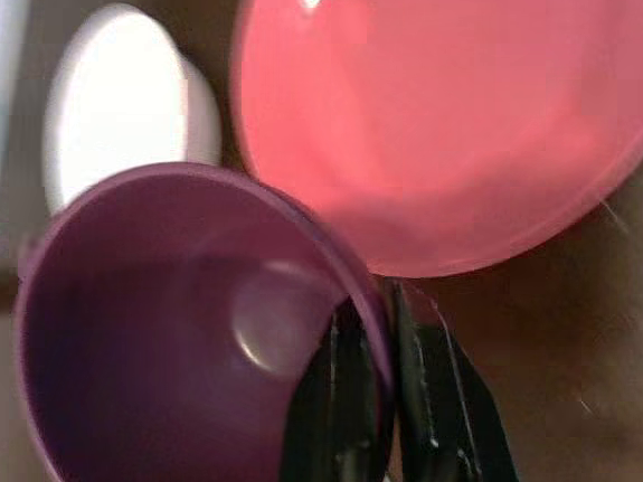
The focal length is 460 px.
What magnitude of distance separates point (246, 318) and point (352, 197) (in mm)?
91

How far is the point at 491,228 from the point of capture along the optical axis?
0.171 metres

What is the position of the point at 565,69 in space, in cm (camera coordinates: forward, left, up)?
(16.6, -9.1, 6.4)

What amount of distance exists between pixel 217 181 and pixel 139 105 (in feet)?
0.899

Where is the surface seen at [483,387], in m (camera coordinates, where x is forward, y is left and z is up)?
(0.073, -0.026, -0.024)

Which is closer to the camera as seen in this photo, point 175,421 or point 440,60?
point 175,421

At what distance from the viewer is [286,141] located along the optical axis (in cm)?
24.6

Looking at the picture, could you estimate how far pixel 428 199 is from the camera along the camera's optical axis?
198 millimetres

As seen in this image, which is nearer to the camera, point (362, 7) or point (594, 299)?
point (594, 299)

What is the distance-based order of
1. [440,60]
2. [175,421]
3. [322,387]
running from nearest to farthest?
[322,387] → [175,421] → [440,60]

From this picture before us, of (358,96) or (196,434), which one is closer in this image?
(196,434)

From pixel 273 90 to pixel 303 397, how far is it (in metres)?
0.209

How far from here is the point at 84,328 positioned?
12.5cm

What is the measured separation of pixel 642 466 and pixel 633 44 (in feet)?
0.456

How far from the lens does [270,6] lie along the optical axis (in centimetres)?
24.5

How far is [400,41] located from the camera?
0.212 meters

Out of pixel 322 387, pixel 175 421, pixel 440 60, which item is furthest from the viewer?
pixel 440 60

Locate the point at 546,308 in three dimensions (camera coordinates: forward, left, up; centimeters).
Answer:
(16.5, -8.3, -2.5)

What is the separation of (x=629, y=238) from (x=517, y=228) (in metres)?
0.036

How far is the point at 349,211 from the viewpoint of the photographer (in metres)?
0.220

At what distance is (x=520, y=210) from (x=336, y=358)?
4.64 inches

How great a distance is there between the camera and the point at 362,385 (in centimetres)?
7.2

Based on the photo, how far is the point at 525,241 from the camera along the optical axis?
0.160 meters
